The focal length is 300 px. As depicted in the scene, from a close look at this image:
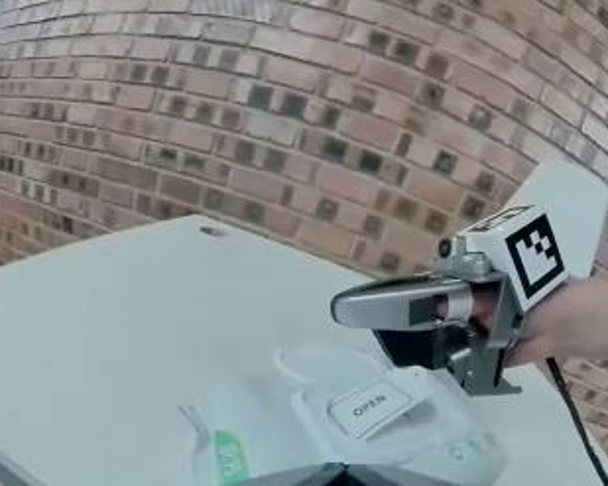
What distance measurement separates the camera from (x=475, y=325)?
0.218m

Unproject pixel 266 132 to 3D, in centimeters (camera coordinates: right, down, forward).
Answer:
(-7.8, -22.8, 62.5)

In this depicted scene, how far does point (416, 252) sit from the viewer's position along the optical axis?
607mm

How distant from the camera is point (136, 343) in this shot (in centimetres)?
22.3

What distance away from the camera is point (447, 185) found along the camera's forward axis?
575mm

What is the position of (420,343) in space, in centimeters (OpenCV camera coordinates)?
(10.4, 8.7, 24.1)

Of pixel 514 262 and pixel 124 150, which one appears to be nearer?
pixel 514 262

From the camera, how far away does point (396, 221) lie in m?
0.605

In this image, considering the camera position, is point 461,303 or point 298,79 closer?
point 461,303

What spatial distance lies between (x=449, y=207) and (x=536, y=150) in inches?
8.97

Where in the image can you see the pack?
[394, 425]

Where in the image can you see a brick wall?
(355,44)

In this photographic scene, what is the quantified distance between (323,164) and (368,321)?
0.453m

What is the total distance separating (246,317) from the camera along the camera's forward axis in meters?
0.317

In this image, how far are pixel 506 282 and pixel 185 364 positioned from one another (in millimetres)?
261

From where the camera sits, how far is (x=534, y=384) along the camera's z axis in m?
0.368

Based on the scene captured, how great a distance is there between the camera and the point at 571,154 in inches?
19.97

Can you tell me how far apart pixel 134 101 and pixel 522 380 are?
0.978m
